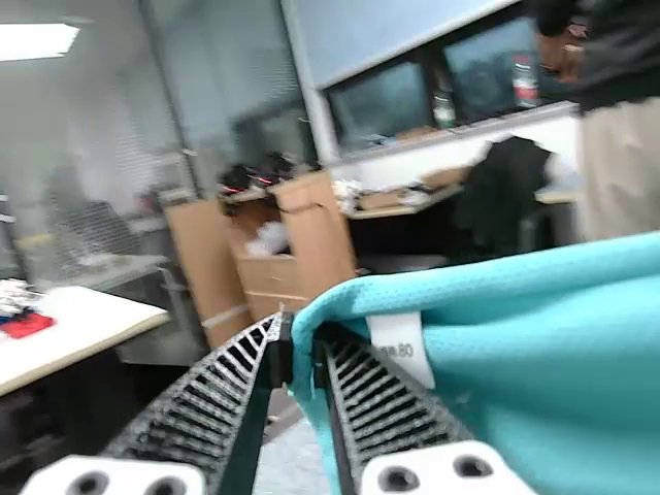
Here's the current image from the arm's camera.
Query: Determine whether point 328,263 is positioned farther from the camera than point 419,213. Yes or no?
Result: No.
Query: Depth comparison between point 274,162 and point 362,135: which is farther?
Result: Point 362,135.
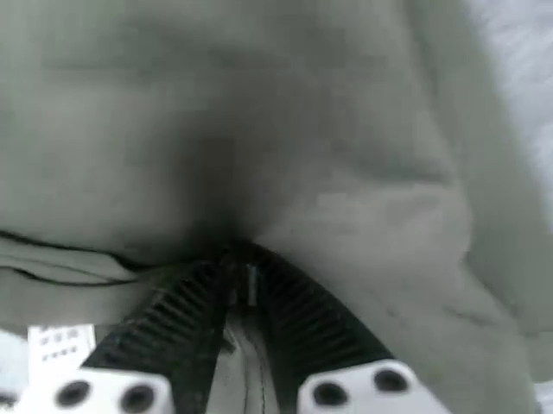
Query: Determine whether point 74,374 is positioned farther from the camera than point 305,225. Yes or no?
Result: No.
Query: Depth comparison between point 111,233 and point 300,352: which is farther?
Result: Point 111,233.
